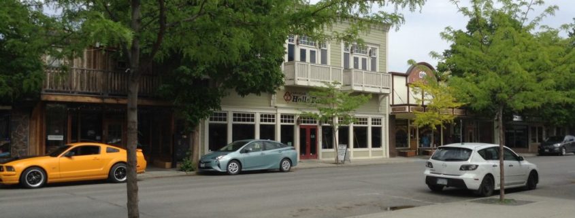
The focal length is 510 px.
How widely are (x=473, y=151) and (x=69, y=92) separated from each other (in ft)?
49.8

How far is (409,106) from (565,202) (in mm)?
20419

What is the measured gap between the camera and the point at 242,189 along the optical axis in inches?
570

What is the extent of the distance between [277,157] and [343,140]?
10250mm

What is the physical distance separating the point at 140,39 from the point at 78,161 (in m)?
10.5

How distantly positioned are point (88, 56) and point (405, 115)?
67.6 ft

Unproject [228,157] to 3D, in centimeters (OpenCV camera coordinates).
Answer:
(-226, 189, 1986)

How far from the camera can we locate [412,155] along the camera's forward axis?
1355 inches

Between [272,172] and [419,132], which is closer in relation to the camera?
[272,172]

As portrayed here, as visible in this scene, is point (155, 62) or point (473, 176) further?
point (155, 62)

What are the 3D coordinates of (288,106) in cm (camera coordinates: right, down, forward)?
(4, -11, 2800)

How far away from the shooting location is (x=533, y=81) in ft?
38.2

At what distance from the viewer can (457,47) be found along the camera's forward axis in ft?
39.2

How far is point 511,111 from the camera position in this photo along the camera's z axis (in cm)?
3862

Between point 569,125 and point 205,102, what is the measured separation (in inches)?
1460

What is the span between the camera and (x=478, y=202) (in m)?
11.7

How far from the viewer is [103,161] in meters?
16.7

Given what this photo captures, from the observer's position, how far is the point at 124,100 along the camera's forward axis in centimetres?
2175

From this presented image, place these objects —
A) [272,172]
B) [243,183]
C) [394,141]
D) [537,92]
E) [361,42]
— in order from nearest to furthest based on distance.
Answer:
1. [361,42]
2. [537,92]
3. [243,183]
4. [272,172]
5. [394,141]

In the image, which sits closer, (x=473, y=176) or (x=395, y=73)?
(x=473, y=176)

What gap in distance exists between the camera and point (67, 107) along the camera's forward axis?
21.1m

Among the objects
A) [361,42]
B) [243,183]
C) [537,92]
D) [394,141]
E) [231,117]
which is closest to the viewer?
[361,42]

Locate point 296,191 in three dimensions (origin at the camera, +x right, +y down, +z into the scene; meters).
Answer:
(0.24, 2.28, 14.20)
